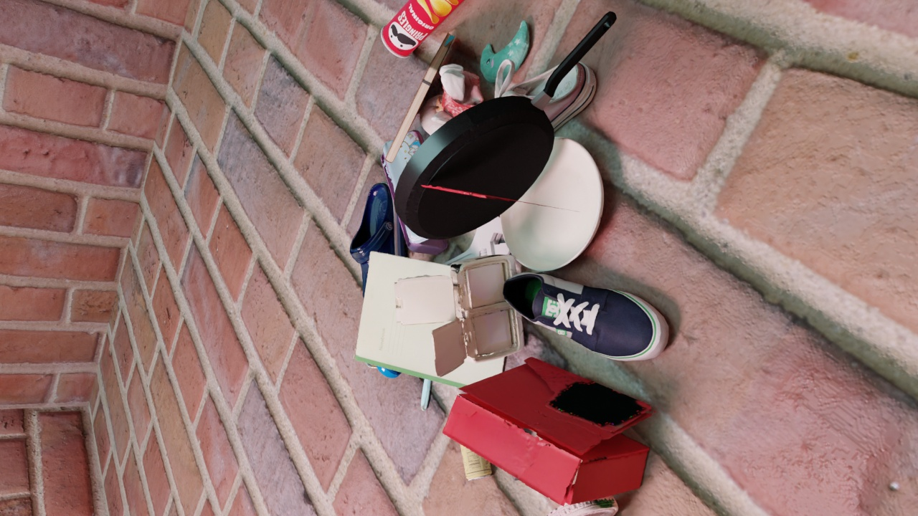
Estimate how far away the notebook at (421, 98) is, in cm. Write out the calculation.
Edge pixels: (451, 34), (386, 161)
Actual size ≈ 23.1 cm
Size in the image = √((451 - 386)² + (161 - 34)²) = 143 px
Focal length ≈ 660 px
Depth = focal length · actual size / size in the image = 660 · 23.1 / 143 = 106.6 cm
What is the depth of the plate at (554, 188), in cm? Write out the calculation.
Edge pixels: (593, 159), (520, 263)
Actual size ≈ 17.4 cm
Size in the image = √((593 - 520)² + (263 - 159)²) = 127 px
Depth = focal length · actual size / size in the image = 660 · 17.4 / 127 = 90.4 cm
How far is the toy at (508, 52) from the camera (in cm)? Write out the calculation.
Edge pixels: (480, 69), (530, 35)
Actual size ≈ 9.3 cm
Size in the image = √((530 - 480)² + (69 - 35)²) = 60 px
Depth = focal length · actual size / size in the image = 660 · 9.3 / 60 = 102.3 cm
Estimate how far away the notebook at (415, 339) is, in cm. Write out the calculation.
Edge pixels: (357, 331), (504, 358)
Actual size ≈ 23.0 cm
Size in the image = √((504 - 357)² + (358 - 331)²) = 149 px
Depth = focal length · actual size / size in the image = 660 · 23.0 / 149 = 101.9 cm
